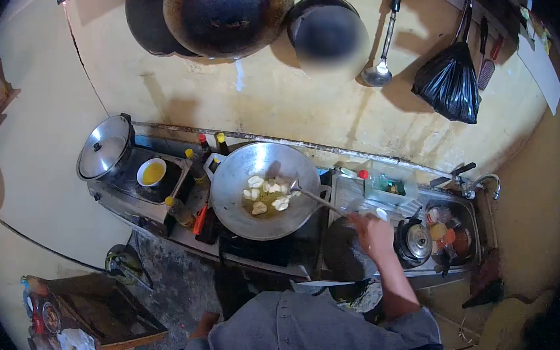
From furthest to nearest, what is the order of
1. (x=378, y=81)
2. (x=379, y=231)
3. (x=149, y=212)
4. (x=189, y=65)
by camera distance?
(x=149, y=212)
(x=189, y=65)
(x=378, y=81)
(x=379, y=231)

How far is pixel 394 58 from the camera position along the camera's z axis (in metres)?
0.42

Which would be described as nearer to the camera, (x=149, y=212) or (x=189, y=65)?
(x=189, y=65)

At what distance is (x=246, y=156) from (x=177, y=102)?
15.55 inches

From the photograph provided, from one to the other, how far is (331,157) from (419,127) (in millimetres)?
403

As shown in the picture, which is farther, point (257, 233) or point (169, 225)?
point (169, 225)

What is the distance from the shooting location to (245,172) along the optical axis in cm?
83.2

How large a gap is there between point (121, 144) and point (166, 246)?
93.8 centimetres

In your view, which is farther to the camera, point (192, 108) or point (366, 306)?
point (366, 306)

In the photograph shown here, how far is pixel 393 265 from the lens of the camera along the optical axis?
1.141 feet

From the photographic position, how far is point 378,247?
37.0cm

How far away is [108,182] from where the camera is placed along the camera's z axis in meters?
0.75

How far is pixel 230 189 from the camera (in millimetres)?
752

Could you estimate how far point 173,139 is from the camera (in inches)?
36.80

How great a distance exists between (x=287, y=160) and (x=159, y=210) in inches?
23.31

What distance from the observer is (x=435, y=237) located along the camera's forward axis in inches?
29.09

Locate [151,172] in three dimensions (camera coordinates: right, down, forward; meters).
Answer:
(-0.582, -0.009, 0.785)

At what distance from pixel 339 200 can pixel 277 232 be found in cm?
29.3

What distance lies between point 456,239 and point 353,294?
65.1 centimetres

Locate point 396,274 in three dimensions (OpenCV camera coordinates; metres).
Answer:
(0.250, 0.213, 0.339)

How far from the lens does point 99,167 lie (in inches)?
28.71

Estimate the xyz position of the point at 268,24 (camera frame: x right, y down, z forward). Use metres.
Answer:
(-0.025, -0.358, 0.384)

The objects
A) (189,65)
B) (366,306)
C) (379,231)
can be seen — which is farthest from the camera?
(366,306)
